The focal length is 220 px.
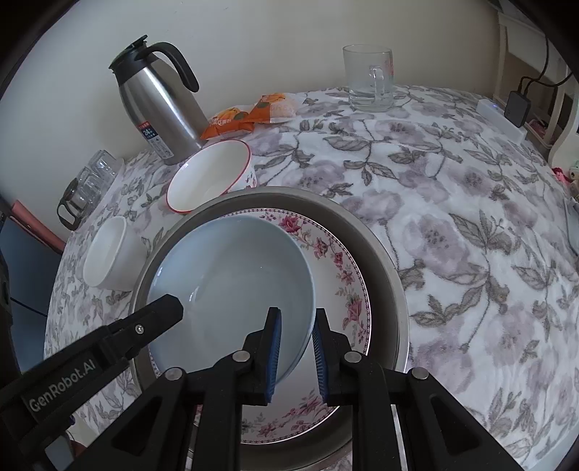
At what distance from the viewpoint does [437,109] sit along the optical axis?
27.8 cm

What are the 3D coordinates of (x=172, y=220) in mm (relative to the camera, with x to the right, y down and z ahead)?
(-183, -52, 298)

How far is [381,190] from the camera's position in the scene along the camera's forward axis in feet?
0.751

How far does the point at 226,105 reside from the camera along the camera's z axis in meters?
0.435

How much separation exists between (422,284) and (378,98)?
0.299 m

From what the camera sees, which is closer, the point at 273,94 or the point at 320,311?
the point at 320,311

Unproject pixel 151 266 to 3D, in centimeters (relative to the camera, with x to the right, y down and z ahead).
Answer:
(-13.9, 1.0, 18.6)

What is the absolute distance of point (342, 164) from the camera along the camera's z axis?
25.9 centimetres

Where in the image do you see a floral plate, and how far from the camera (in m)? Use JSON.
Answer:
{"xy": [344, 275], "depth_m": 0.152}

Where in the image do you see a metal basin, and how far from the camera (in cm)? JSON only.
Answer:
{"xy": [381, 252], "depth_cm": 13.9}

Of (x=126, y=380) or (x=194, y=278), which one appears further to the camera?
(x=126, y=380)

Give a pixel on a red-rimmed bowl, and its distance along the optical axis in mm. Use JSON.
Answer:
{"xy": [210, 178], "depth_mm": 283}

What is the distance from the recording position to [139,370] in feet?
0.470

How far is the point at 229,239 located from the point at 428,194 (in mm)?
214

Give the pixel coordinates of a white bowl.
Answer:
(109,257)

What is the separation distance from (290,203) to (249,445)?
18.3 cm

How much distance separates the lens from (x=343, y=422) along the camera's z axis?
0.102m

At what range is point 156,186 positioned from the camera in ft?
1.183

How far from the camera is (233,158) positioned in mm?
260

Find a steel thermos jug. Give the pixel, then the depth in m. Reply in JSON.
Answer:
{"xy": [159, 105], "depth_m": 0.270}

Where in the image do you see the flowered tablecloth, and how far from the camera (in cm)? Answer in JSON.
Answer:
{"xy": [470, 236], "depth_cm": 17.8}

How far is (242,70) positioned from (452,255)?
1.714 feet
